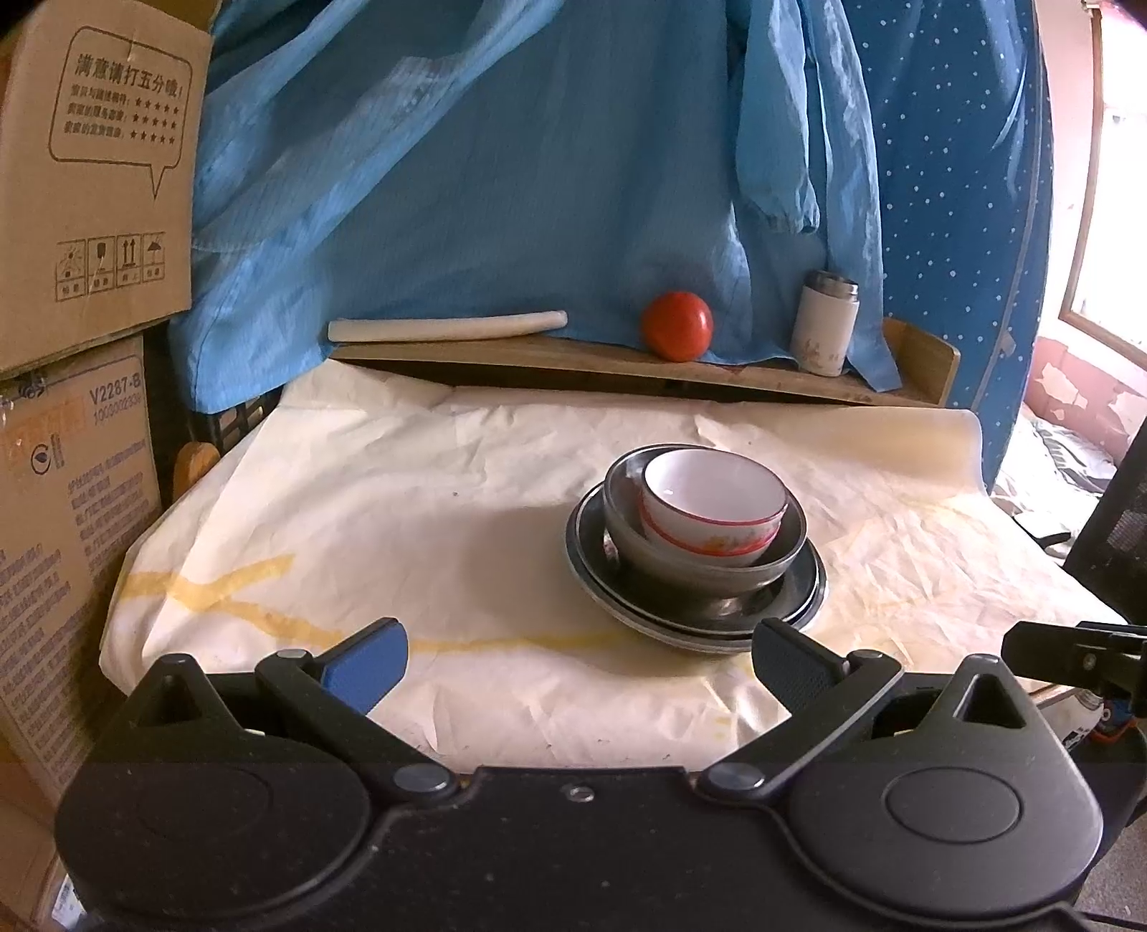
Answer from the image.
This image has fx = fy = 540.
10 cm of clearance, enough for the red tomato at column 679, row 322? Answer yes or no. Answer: Yes.
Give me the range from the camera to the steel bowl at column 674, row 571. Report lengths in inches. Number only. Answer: 11.0
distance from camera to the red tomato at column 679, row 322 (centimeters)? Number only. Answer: 47.9
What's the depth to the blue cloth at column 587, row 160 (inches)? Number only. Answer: 17.7
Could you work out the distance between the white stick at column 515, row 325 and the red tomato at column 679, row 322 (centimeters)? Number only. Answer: 15.6
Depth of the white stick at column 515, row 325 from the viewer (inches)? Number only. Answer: 19.6
